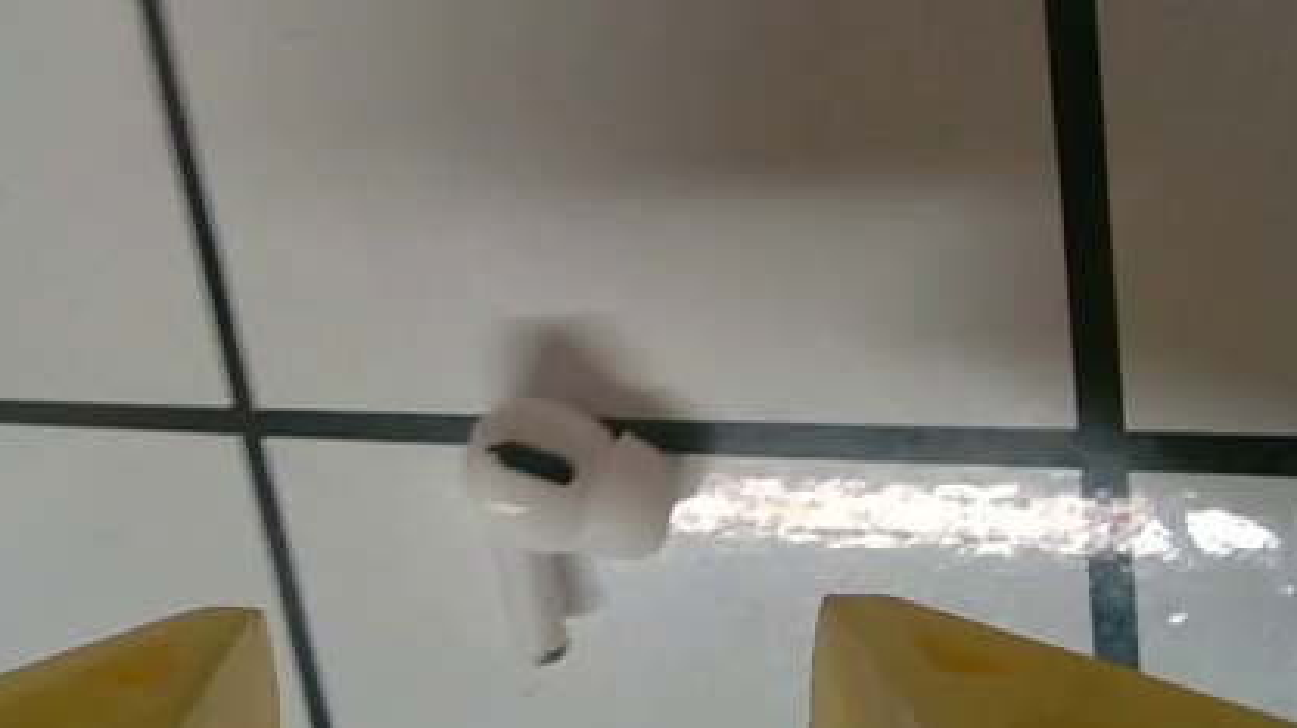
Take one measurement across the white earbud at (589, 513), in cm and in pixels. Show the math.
Real size ~ 2.1 cm
Endpoints: (496, 542), (669, 489)
Apparent size = sqrt((669 - 496)**2 + (542 - 489)**2) = 181 px
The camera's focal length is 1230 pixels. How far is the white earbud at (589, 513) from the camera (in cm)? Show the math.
Distance = focal length * real size / apparent size = 1230 * 2.1 / 181 = 14.3 cm
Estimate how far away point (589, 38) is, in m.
0.123
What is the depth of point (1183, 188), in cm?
10.3
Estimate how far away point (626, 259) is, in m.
0.128
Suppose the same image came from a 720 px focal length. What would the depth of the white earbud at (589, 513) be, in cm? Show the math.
Distance = focal length * real size / apparent size = 720 * 2.1 / 181 = 8.4 cm
